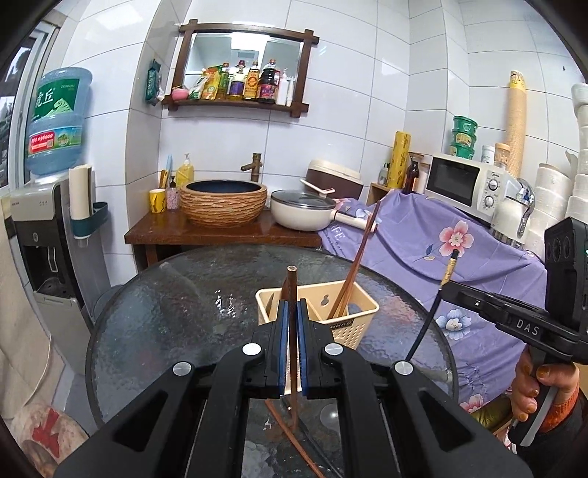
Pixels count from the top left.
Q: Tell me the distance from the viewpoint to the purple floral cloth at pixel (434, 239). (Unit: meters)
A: It's about 0.835 meters away.
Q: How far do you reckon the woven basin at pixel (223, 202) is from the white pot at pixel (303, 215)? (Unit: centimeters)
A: I get 30.5 centimeters.
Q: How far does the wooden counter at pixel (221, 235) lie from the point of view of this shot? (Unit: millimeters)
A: About 789 millimeters from the camera.
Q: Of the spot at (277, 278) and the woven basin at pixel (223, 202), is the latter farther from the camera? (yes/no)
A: Yes.
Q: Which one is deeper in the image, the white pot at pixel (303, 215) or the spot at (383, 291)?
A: The white pot at pixel (303, 215) sits farther back.
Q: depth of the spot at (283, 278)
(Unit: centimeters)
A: About 59.4 centimeters.
